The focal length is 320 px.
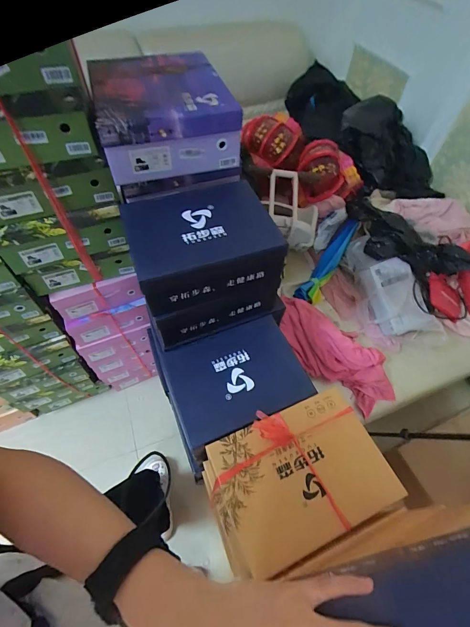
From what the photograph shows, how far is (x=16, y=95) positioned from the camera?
1.722 ft

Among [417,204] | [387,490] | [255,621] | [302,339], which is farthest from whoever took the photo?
[417,204]

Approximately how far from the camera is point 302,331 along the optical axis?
1.01 meters

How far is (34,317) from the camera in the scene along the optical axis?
90.6 centimetres

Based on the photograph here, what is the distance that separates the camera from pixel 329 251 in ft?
4.06

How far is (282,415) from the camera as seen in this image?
25.87 inches

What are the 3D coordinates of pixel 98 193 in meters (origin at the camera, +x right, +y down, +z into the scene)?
(-0.295, -0.259, 0.695)

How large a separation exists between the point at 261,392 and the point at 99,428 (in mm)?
984

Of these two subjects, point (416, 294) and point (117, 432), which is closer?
point (416, 294)

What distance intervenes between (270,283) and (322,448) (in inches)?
14.06

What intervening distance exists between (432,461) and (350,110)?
1339mm

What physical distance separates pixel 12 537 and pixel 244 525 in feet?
1.27

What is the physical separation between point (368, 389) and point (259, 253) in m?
0.65

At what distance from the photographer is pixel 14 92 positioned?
0.52 metres

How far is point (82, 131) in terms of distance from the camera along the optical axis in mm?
576

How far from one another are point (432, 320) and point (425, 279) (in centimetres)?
17.9

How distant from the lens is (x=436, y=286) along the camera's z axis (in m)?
1.13

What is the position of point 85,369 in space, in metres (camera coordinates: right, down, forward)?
(-0.532, 0.198, 1.144)

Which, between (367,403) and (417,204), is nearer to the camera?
(367,403)

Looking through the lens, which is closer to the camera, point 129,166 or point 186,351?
point 129,166

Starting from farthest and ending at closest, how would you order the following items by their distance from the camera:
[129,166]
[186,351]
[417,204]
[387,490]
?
[417,204] → [186,351] → [129,166] → [387,490]

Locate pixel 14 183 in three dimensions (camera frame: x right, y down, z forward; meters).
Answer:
(-0.428, -0.252, 0.622)

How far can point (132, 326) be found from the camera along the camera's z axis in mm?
1072
